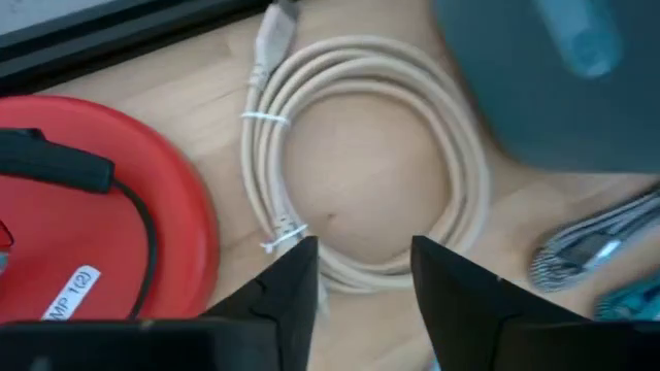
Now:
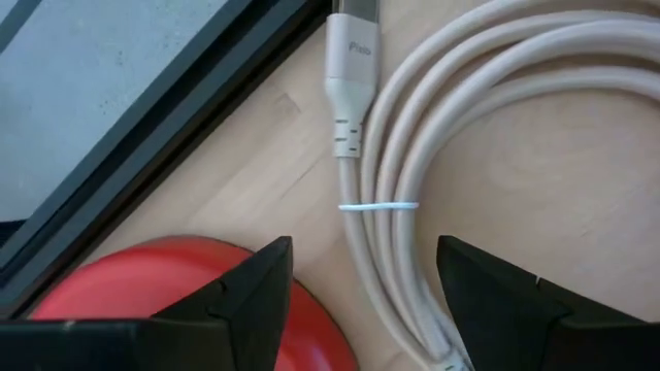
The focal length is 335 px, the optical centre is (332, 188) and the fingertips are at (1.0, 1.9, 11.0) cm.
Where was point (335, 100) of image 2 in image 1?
[259, 51]
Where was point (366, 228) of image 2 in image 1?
[254, 132]
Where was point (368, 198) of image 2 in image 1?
[262, 113]
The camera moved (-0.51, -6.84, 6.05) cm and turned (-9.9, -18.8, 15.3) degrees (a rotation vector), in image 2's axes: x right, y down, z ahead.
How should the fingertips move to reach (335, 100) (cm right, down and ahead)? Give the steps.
Same point in image 1: (259, 51)
Lens distortion: small
With the camera's turn undone = (259, 51) rotated by (9.9, 18.8, -15.3) degrees = (324, -4)
Parallax in y = -4 - 100 = -104 px
Pixels from centre = -4 - 188 = -192 px
Depth = (focal length · move down - pixels from centre · move ahead) / parallax = (335 · (-6.84) - (-192) · 6.05) / (-104) = (-2291.4 - (-1161.6)) / (-104) = -1129.8 / (-104) = 10.9 cm
Right of the camera = (x - centre x) · depth / focal length = (335 - 332) · 10.9 / 335 = 0.1 cm
Down from the camera = (y - centre y) · depth / focal length = (100 - 188) · 10.9 / 335 = -2.9 cm
Offset = (right, down, depth) - fingertips = (0.1, -2.9, 10.9) - (1.0, 1.9, 11.0) = (-0.9, -4.8, -0.1) cm
Would closing now pinch that exact spot? no
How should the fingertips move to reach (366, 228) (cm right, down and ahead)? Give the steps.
Same point in image 1: (254, 132)
Lens distortion: small
With the camera's turn undone = (254, 132) rotated by (9.9, 18.8, -15.3) degrees = (344, 81)
Parallax in y = 81 - 228 = -147 px
Pixels from centre = 81 - 188 = -107 px
Depth = (focal length · move down - pixels from centre · move ahead) / parallax = (335 · (-6.84) - (-107) · 6.05) / (-147) = (-2291.4 - (-647.35)) / (-147) = -1644.05 / (-147) = 11.2 cm
Right of the camera = (x - centre x) · depth / focal length = (366 - 332) · 11.2 / 335 = 1.1 cm
Down from the camera = (y - centre y) · depth / focal length = (228 - 188) · 11.2 / 335 = 1.3 cm
Offset = (right, down, depth) - fingertips = (1.1, 1.3, 11.2) - (1.0, 1.9, 11.0) = (0.1, -0.6, 0.2) cm
Would closing now pinch that exact spot? yes
